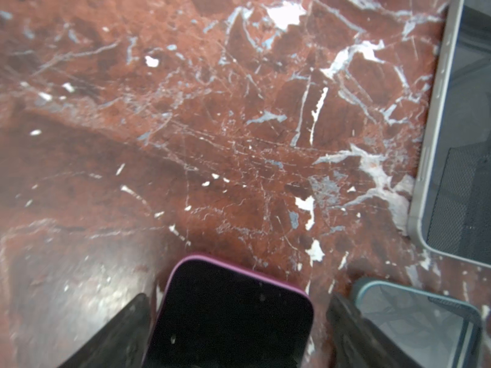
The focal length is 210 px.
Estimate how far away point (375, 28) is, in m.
0.122
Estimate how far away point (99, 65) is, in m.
0.105
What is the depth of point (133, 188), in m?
0.104
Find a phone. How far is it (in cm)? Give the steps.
Location: (235, 318)
Endpoints: (160, 307), (304, 349)
Span in the image = √((304 - 160)² + (349 - 307)²) = 150 px
True span ≈ 7.3 cm
Distance = focal length · true span / span in the image = 210 · 7.3 / 150 = 10.2 cm
